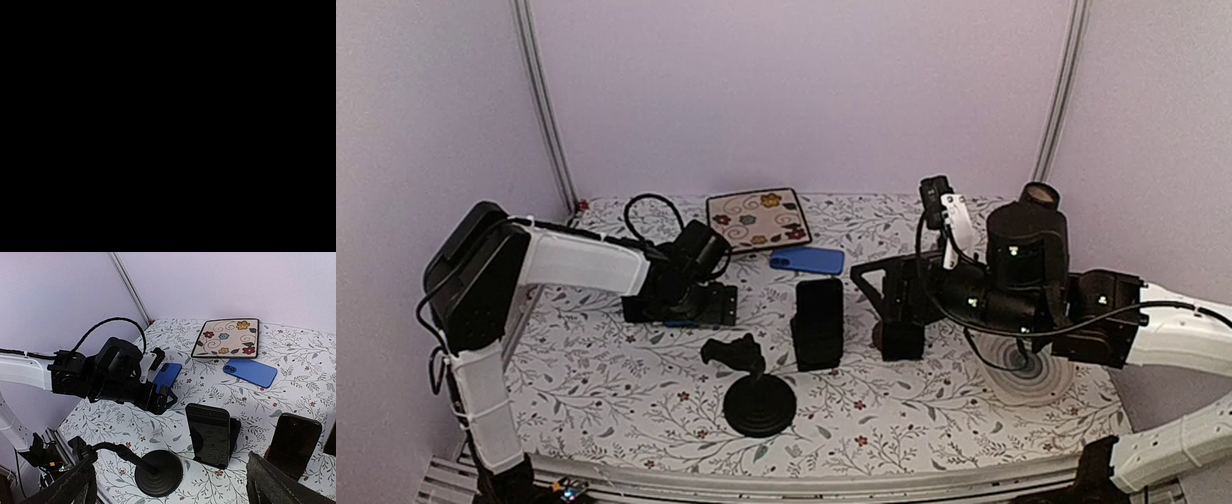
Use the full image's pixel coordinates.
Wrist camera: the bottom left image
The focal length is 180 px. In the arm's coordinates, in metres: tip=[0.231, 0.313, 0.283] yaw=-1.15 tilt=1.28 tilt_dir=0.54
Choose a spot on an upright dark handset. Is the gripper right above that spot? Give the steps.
Upright dark handset: at (210, 433)
Where the gripper would land: (225, 502)
Offset right in the picture ~ 0.005 m (measured in the arm's xy plane; from this camera angle, the point appears left of the landing spot)
Offset up in the picture ~ 0.104 m
Picture right, in the arm's axes = (cos(yaw), sin(yaw)) = (cos(-1.15), sin(-1.15)) = (0.408, -0.913)
Picture up, in the arm's axes = (-sin(yaw), cos(yaw)) = (0.913, 0.408)
Move = offset right * picture right + offset up * picture up = 0.005 * (0.408, -0.913) + 0.104 * (0.913, 0.408) = (0.097, 0.038) m
New position = tip + move = (0.231, 0.313) + (0.097, 0.038) = (0.328, 0.351) m
Length of the move = sqrt(0.097**2 + 0.038**2) = 0.104 m
Lined up (within 0.02 m)? 0.104 >= 0.02, so no
